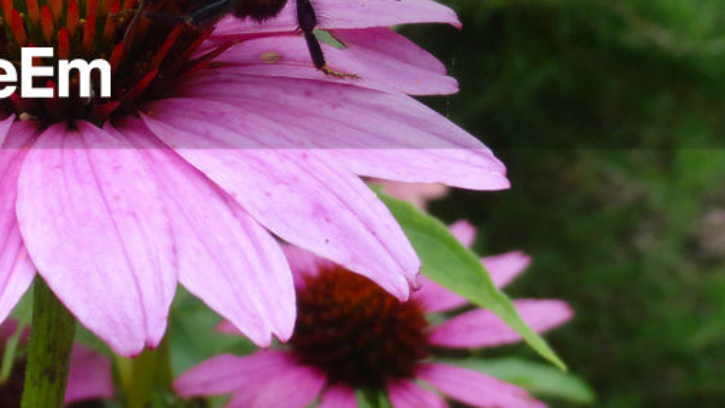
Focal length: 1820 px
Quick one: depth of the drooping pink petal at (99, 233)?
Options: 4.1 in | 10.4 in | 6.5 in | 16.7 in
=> 6.5 in
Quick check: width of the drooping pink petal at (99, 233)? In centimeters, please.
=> 1.3 cm
